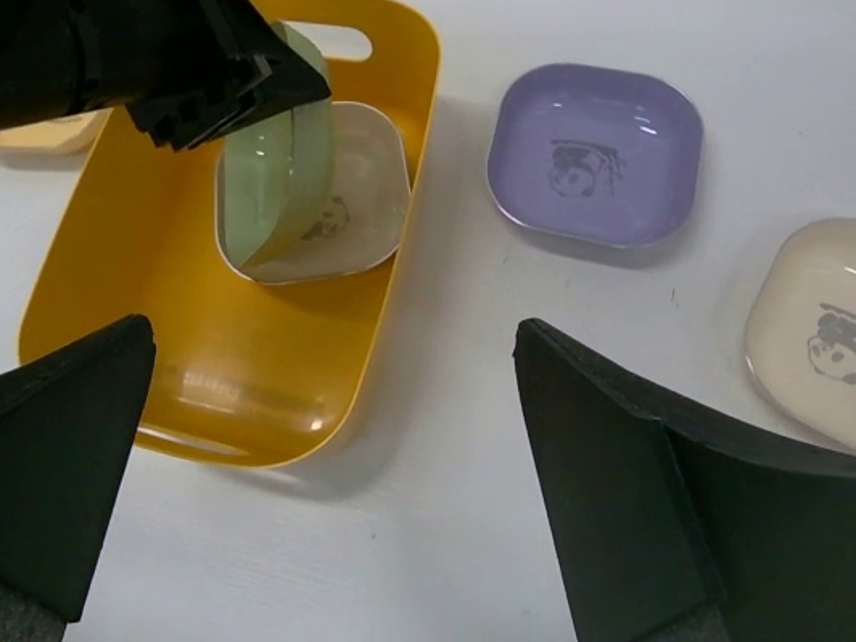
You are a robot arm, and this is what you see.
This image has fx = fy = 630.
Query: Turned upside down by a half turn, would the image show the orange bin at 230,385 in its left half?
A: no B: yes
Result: A
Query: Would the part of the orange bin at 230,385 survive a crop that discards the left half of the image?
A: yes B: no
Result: B
